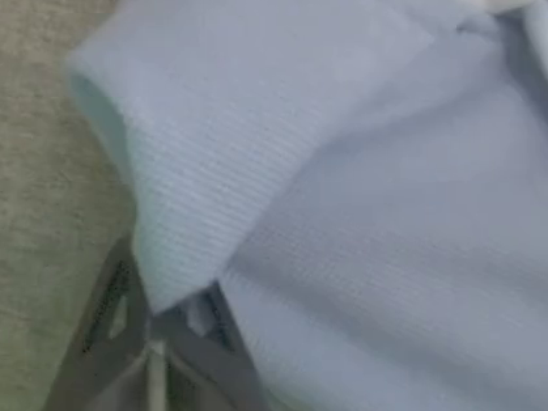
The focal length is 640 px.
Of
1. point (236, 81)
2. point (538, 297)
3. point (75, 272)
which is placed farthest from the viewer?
point (538, 297)

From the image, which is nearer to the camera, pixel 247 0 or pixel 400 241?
pixel 247 0

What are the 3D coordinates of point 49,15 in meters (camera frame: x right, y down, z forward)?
(-0.046, -0.040, 0.128)

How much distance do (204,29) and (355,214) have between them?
0.048 metres

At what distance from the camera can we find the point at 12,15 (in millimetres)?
125

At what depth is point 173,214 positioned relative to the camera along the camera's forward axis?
8.9 centimetres

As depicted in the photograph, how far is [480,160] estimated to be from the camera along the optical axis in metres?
0.141

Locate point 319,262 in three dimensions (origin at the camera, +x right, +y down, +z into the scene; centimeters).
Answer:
(0.8, 1.0, 12.0)

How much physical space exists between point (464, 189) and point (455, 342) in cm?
3.0

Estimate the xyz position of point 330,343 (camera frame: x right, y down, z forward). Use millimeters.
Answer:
(10, 25, 123)

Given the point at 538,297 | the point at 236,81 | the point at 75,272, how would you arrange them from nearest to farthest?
the point at 236,81 < the point at 75,272 < the point at 538,297

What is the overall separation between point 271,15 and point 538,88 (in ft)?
0.250

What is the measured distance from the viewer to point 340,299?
0.398 ft

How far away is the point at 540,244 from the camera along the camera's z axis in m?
0.138

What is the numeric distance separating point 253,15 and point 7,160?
0.055 m

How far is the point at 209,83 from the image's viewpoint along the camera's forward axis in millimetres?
92

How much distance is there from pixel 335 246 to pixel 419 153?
28mm

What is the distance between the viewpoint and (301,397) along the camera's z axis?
0.404ft

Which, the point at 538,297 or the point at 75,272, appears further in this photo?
the point at 538,297

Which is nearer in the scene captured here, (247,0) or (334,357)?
(247,0)

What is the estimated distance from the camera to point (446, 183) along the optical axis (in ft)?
0.445

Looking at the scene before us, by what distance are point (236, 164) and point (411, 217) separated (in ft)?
0.157

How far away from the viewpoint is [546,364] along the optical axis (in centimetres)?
13.7
